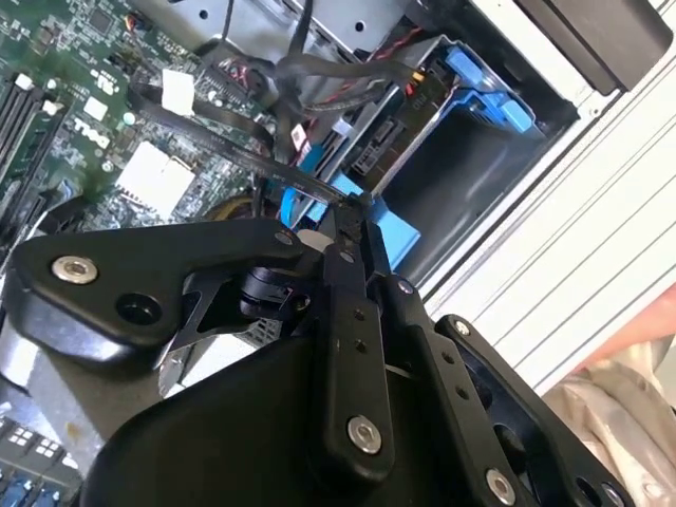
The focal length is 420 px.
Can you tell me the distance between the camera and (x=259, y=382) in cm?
7.3

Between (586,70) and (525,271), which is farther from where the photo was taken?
(525,271)

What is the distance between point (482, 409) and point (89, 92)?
330mm

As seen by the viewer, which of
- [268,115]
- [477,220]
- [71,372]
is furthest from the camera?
[268,115]

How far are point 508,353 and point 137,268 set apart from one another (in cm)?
43.3

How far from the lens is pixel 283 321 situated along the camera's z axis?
0.111 metres

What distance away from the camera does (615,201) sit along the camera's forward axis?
377 mm

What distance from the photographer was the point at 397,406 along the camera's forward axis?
0.270 feet

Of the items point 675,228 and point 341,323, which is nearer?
point 341,323

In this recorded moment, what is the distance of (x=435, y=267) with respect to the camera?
20.6 centimetres

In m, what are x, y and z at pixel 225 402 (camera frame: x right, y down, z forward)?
(-0.018, 0.024, 0.067)

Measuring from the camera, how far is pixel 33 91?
0.277 meters

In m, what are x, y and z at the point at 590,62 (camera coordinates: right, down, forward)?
(0.102, -0.077, 0.167)

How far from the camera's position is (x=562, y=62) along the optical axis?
16.7 cm

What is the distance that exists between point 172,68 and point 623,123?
0.364m

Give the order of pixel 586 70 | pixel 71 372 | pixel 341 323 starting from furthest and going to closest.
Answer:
pixel 586 70, pixel 341 323, pixel 71 372

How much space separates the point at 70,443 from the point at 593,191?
1.378 ft

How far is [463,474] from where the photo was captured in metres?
0.065

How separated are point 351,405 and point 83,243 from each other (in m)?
0.055

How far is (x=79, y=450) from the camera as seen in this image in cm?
6.1

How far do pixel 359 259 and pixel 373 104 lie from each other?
0.116 m

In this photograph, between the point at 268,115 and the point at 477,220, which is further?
the point at 268,115

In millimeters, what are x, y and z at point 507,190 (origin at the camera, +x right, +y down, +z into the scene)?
(80, -29, 196)
